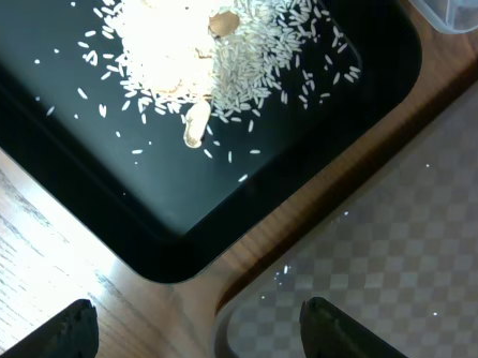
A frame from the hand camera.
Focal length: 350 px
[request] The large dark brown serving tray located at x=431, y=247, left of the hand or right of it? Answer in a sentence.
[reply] The side of the gripper that the large dark brown serving tray located at x=431, y=247 is on is the right.
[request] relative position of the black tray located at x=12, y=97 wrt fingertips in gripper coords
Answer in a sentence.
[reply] To land the fingertips on the black tray located at x=12, y=97, translate the gripper 10.7 centimetres left, 3.4 centimetres up and 13.4 centimetres forward.
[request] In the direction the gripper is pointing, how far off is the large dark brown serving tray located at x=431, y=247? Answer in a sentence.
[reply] In the pointing direction, the distance still to close between the jaws and the large dark brown serving tray located at x=431, y=247 is 12.7 centimetres.
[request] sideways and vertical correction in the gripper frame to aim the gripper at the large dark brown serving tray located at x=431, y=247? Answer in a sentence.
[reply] The alignment correction needed for the large dark brown serving tray located at x=431, y=247 in the end effector's frame is 16.2 centimetres right and 6.6 centimetres down.
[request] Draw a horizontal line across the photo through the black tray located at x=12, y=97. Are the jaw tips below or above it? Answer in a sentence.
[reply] In the photo, the jaw tips are below the black tray located at x=12, y=97.
